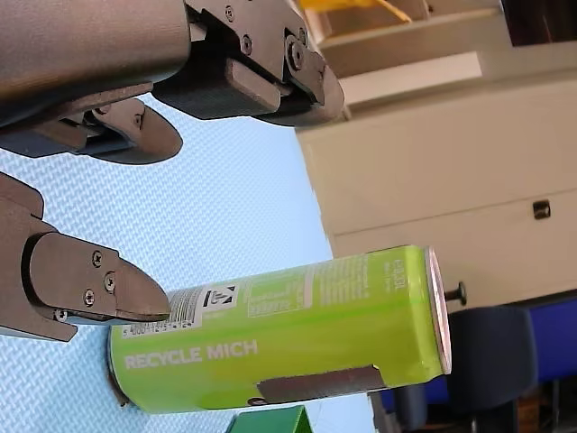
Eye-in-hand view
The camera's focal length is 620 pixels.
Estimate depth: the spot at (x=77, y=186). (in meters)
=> Roughly 0.26 m from the viewpoint.
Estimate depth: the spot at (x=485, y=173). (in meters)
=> Roughly 2.28 m from the viewpoint.
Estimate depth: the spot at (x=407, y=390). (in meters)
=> Roughly 2.00 m from the viewpoint.
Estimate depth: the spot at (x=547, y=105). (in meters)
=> Roughly 2.15 m from the viewpoint.
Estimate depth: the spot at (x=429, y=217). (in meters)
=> Roughly 2.39 m from the viewpoint.
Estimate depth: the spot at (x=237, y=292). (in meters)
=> Roughly 0.25 m from the viewpoint.
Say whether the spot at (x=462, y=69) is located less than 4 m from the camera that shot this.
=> yes
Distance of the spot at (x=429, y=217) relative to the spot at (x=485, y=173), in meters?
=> I get 0.31 m.
